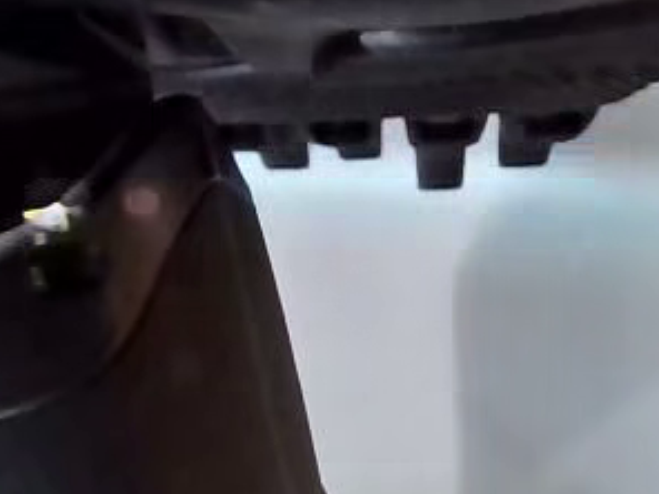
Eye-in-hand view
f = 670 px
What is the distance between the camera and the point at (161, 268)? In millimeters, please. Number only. 63
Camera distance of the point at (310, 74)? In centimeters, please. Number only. 7.6
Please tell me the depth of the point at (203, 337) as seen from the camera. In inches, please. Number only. 2.7
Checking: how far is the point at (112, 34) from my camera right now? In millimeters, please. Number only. 68
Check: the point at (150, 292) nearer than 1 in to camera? no
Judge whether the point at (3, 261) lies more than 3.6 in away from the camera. no
